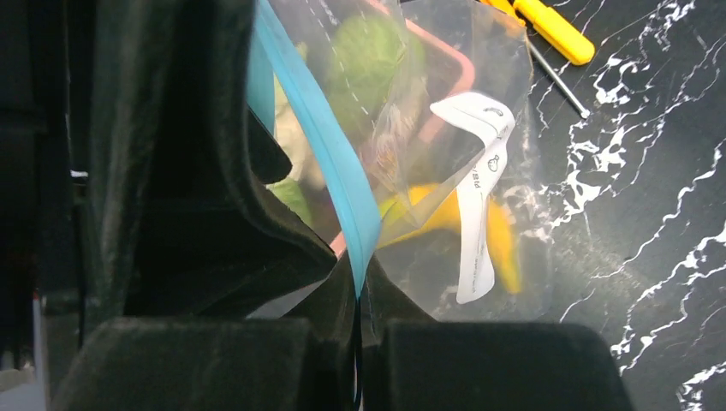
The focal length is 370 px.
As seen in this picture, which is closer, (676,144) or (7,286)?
(7,286)

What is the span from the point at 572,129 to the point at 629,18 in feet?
0.338

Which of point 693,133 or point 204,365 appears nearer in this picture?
point 204,365

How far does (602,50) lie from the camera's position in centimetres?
31.1

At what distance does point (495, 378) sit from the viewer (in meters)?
0.031

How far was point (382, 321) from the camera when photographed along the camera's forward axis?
3.12 inches

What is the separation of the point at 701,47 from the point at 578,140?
11.3 centimetres

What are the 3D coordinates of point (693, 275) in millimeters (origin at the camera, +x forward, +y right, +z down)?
(281, 252, 50)

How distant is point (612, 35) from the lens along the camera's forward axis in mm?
310

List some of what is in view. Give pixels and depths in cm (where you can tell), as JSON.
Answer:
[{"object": "screwdriver", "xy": [557, 32], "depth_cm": 31.0}, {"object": "green pear", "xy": [368, 51]}]

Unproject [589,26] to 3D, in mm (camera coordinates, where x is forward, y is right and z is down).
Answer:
(315, 194, -157)

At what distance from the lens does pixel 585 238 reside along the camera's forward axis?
0.304m

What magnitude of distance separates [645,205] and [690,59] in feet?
0.397

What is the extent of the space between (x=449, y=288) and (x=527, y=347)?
314 millimetres

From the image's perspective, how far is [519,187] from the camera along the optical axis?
1.055 feet

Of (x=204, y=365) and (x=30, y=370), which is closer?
(x=204, y=365)

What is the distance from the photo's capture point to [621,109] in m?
0.303

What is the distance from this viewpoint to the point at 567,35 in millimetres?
308
